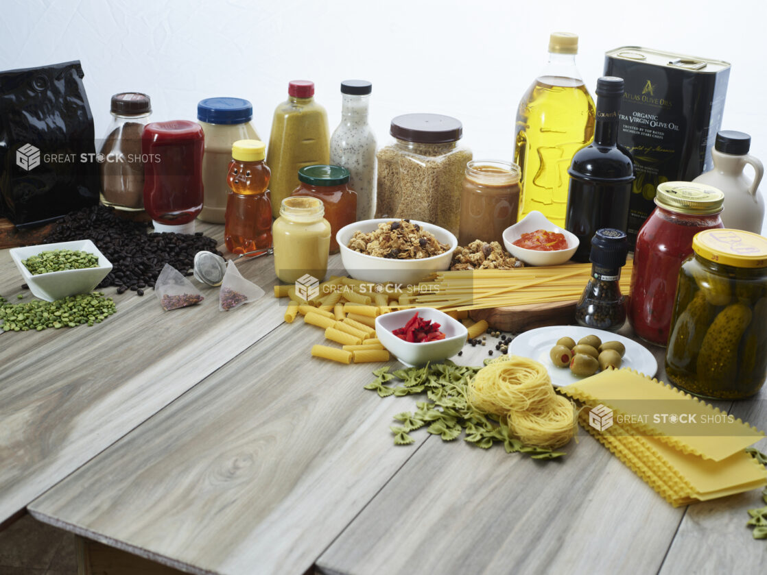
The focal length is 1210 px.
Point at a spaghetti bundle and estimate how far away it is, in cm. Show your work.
Position in the image: (505, 288)
Opposite edges: (400, 301), (630, 276)
Size in pixels = √((630 - 400)² + (301 - 276)²) = 231 px
True size ≈ 24.9 cm
Depth = focal length · true size / size in pixels = 1210 · 24.9 / 231 = 130.4 cm
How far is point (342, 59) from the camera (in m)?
1.741
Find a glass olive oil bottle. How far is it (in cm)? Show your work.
Position in the image: (552, 130)
Opposite edges: (540, 210), (566, 32)
Size in pixels = √((566 - 540)² + (210 - 32)²) = 180 px
True size ≈ 21.2 cm
Depth = focal length · true size / size in pixels = 1210 · 21.2 / 180 = 142.5 cm
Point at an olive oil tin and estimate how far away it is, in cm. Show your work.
Position in the image: (665, 118)
Opposite edges: (632, 249), (674, 53)
Size in pixels = √((674 - 632)² + (249 - 53)²) = 200 px
True size ≈ 22.9 cm
Depth = focal length · true size / size in pixels = 1210 · 22.9 / 200 = 138.5 cm
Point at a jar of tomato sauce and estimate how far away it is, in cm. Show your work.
Position in the image: (668, 252)
Opposite edges: (637, 335), (693, 183)
Size in pixels = √((693 - 637)² + (335 - 183)²) = 162 px
True size ≈ 16.2 cm
Depth = focal length · true size / size in pixels = 1210 · 16.2 / 162 = 121.0 cm
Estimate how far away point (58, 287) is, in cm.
127.8
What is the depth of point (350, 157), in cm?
146.5
